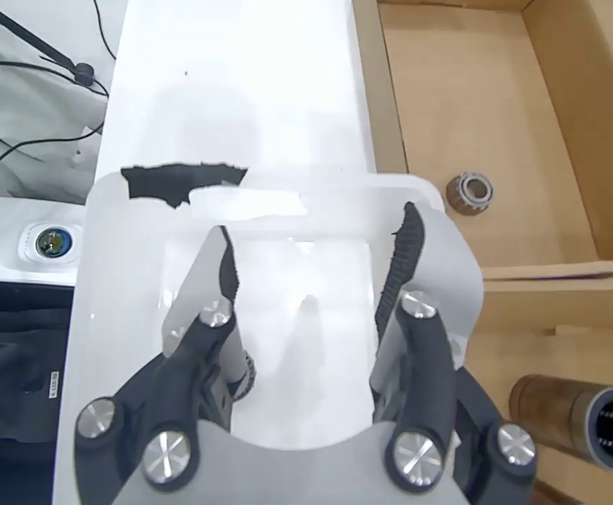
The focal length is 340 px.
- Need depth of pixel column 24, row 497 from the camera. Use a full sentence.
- In camera coordinates, pixel column 24, row 497 has a depth of 0.459 metres.
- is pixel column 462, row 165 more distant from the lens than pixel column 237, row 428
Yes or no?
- Yes.
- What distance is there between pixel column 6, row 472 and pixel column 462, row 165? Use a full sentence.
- From pixel column 6, row 472 to pixel column 462, row 165 it is 0.737 metres.
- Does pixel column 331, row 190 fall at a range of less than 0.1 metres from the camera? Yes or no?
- No.
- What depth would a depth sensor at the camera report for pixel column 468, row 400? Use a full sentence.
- Pixel column 468, row 400 appears at a camera distance of 0.077 metres.
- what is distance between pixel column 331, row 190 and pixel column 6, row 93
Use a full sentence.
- Pixel column 331, row 190 and pixel column 6, row 93 are 0.543 metres apart.
